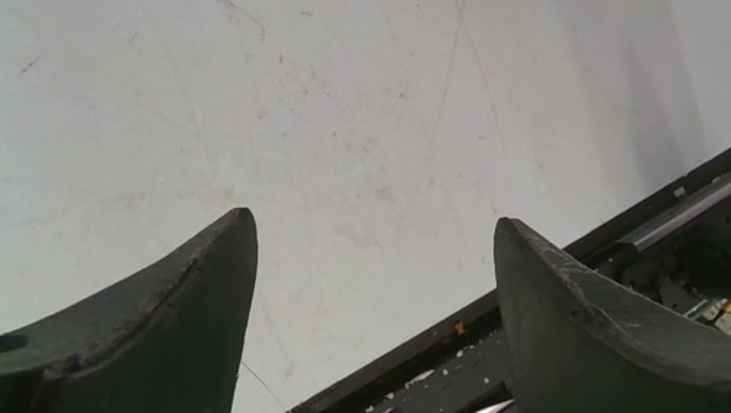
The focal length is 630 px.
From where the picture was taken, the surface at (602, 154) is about 21.3 inches away.
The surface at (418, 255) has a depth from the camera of 18.4 inches.
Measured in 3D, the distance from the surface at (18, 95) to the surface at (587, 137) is 16.9 inches.
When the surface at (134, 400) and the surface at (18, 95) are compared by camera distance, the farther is the surface at (18, 95).
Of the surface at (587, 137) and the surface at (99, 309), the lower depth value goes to the surface at (99, 309).
